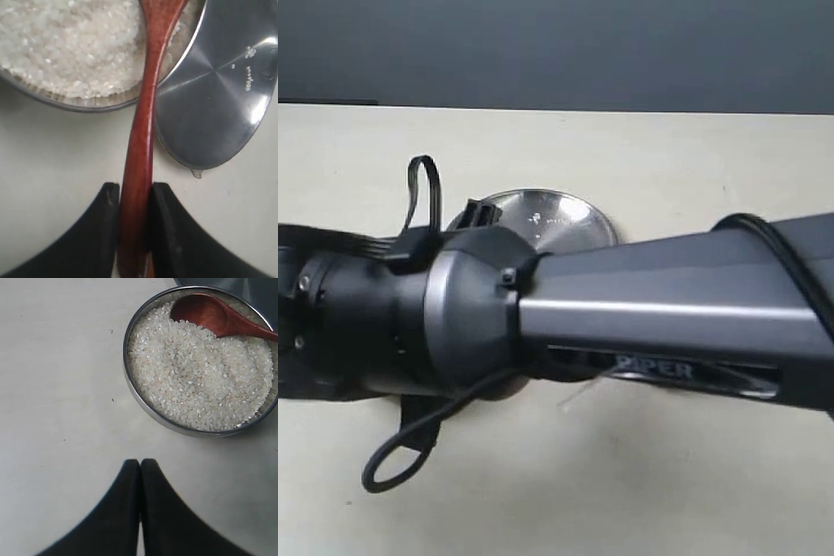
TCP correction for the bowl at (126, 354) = Left by 1.0 centimeters, up by 2.9 centimeters.
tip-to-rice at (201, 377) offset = Right by 5.4 centimeters, up by 0.8 centimeters, forward by 13.5 centimeters.
